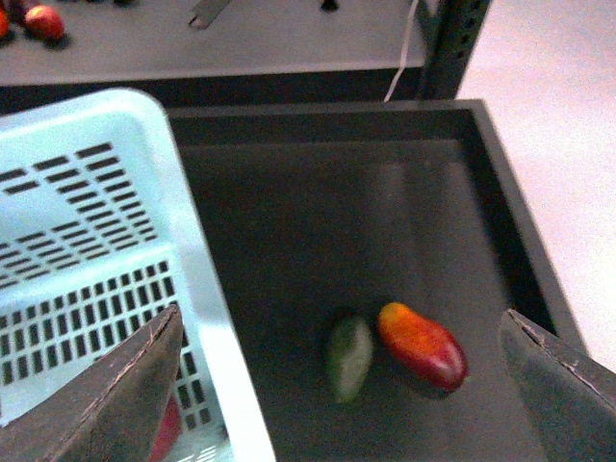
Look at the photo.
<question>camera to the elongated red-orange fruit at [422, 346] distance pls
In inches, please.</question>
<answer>Looks like 17.7 inches.</answer>
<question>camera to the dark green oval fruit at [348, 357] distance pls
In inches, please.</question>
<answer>Looks like 17.7 inches.</answer>
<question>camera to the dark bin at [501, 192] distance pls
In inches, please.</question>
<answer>Looks like 22.0 inches.</answer>
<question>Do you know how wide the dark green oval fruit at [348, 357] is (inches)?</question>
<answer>The dark green oval fruit at [348, 357]: about 2.2 inches.</answer>
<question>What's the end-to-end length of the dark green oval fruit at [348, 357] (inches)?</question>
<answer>Estimated 3.8 inches.</answer>
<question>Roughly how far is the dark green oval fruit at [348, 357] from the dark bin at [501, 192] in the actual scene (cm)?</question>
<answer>It comes to 33.2 centimetres.</answer>
